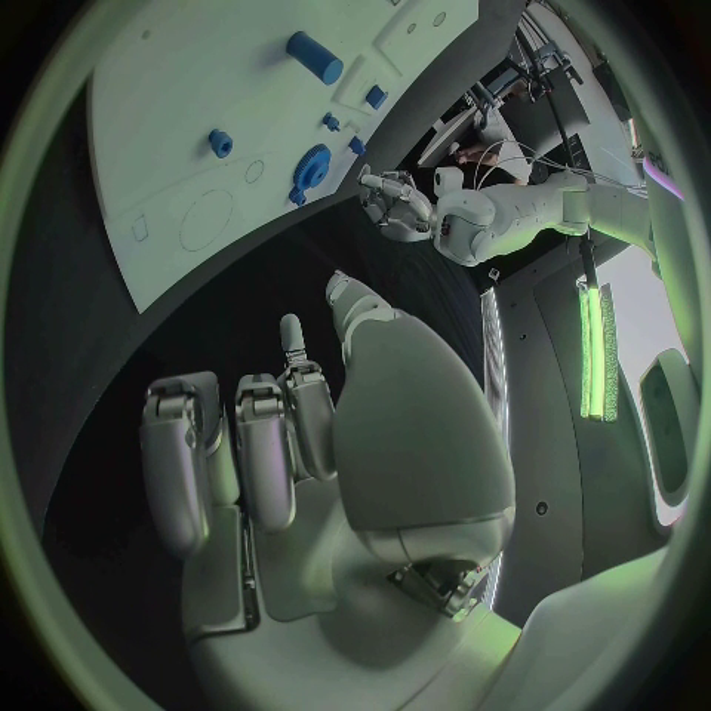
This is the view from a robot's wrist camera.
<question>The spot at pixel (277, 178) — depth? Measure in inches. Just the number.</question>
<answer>7.8</answer>
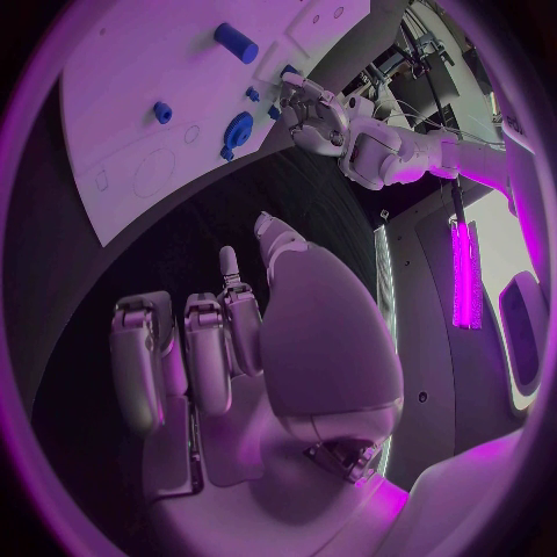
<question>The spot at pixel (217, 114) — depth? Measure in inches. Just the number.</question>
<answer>6.4</answer>
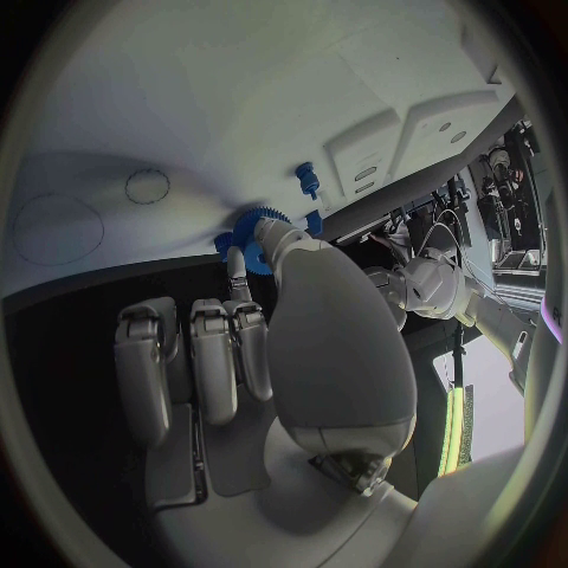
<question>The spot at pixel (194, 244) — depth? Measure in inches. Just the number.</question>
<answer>5.7</answer>
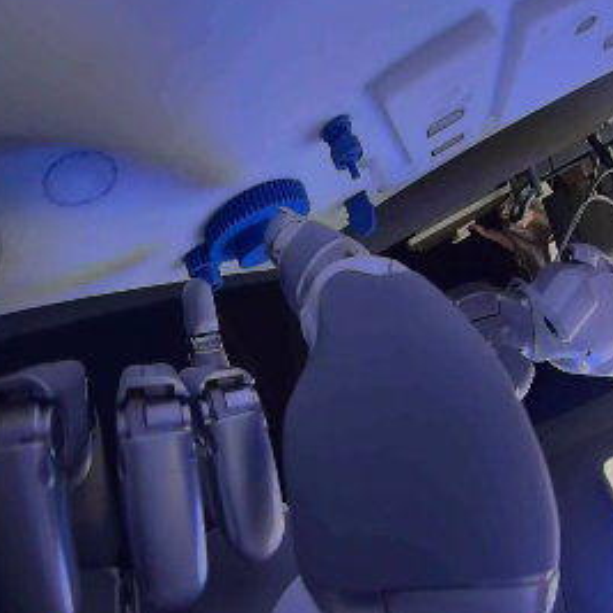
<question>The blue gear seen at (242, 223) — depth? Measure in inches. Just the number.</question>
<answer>5.9</answer>
